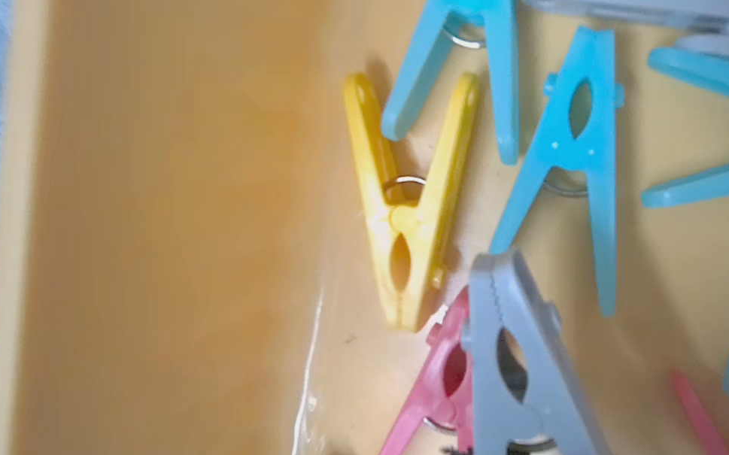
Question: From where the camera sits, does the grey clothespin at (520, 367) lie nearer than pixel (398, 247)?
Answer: Yep

